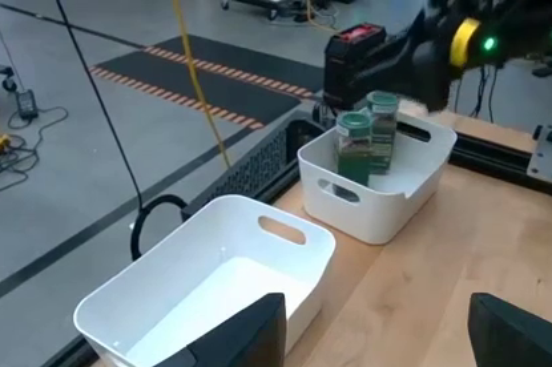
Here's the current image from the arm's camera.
For the green-lidded jar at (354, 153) to end up at the small white tray at (221, 261), does it shift right or left?
1: left 2: right
Answer: 1
To reach the small white tray at (221, 261), does the green lid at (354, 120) need to go left or right, judging by the image?
1: right 2: left
Answer: 2
Looking from the green-lidded jar in the image, is the small white tray at (221, 261) up or down?
1: down 2: up
Answer: 1
If someone slid the small white tray at (221, 261) over to the green lid, would it travel up or down in the frame?
1: up 2: down
Answer: 1
Is the gripper's fingertip position short of the green-lidded jar after moving 0.2 m forward?
1: Yes 2: No
Answer: 1
